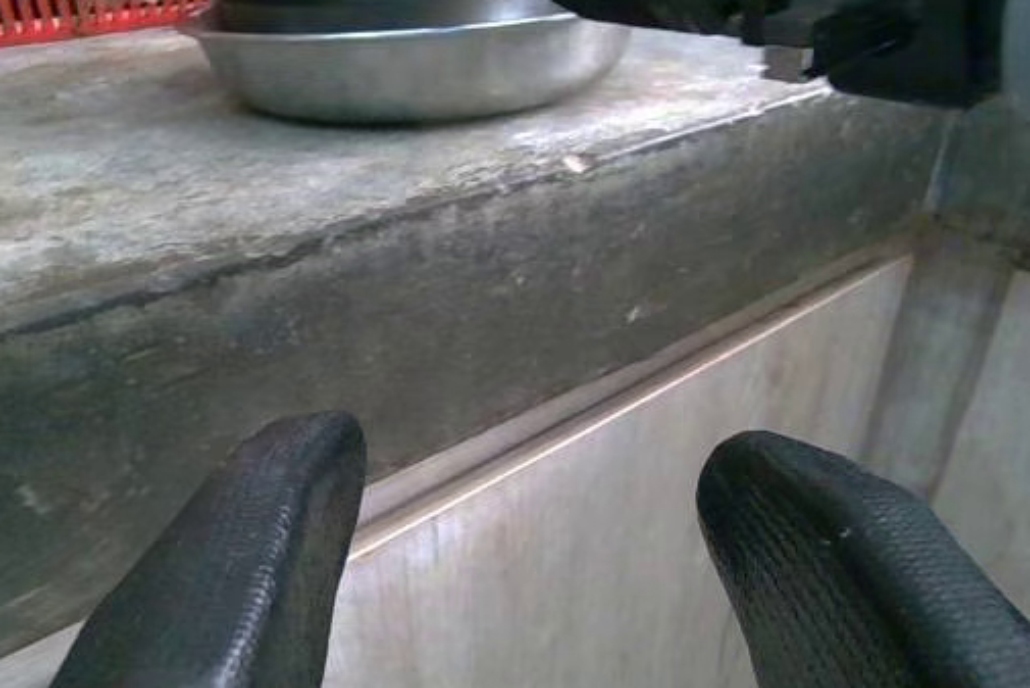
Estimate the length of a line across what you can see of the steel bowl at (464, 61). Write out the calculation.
Physical size ≈ 13.2 cm
Endpoints: (214, 69), (618, 57)
Size in the image = √((618 - 214)² + (69 - 57)²) = 404 px
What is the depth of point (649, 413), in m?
0.299
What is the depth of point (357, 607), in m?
0.244
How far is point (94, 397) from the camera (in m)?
0.168
